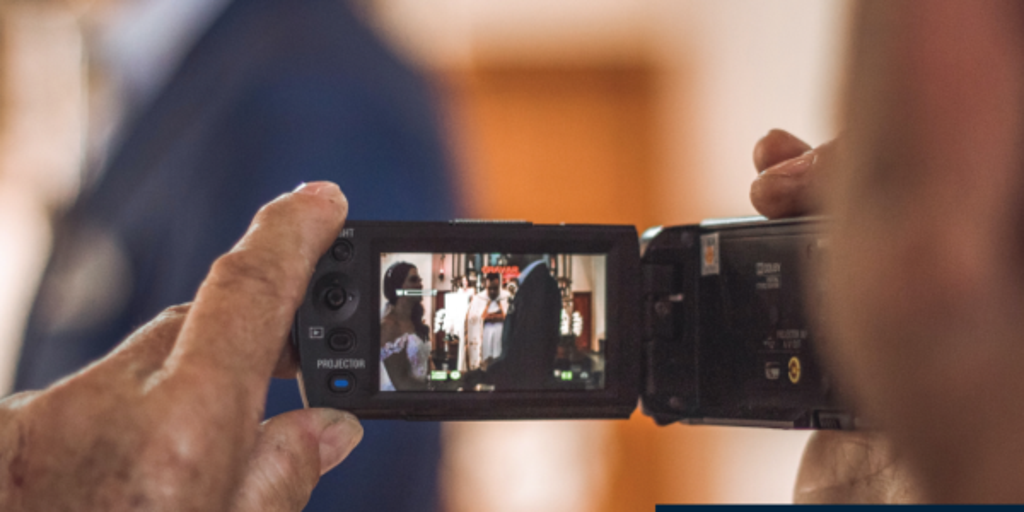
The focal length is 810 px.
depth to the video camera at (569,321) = 21.7 centimeters
